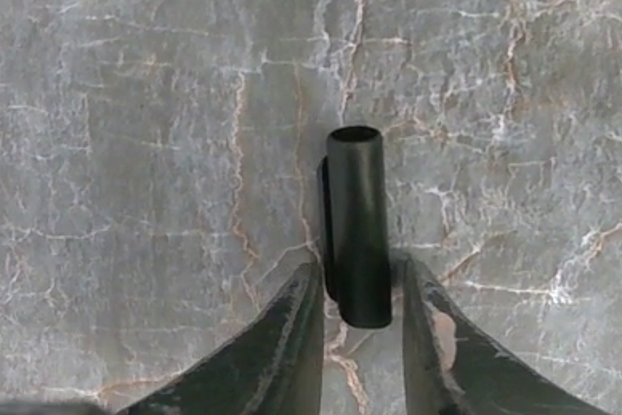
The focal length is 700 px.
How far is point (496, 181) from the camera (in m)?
0.139
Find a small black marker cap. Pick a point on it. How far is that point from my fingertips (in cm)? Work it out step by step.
Where the fingertips would meet: at (361, 278), depth ≈ 14.9 cm
Small black marker cap: at (356, 205), depth ≈ 13.5 cm
Ahead = object depth - fingertip depth = 13.5 - 14.9 = -1.4 cm
Right of the fingertips ≈ -0.1 cm
Down from the fingertips ≈ -1.6 cm
Straight-line distance = √(ahead² + right² + down²) = √((-1.4)² + (-0.1)² + (-1.6)²) = 2.1 cm
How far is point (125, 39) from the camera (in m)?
0.136
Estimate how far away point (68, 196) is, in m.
0.153
